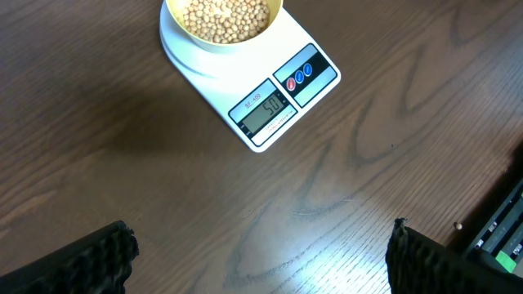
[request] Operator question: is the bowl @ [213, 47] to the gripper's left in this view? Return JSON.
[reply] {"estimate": true}
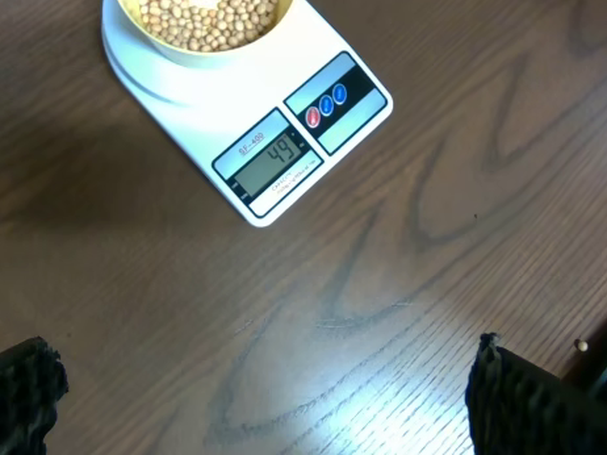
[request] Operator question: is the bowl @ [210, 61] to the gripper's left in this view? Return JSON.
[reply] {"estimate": true}
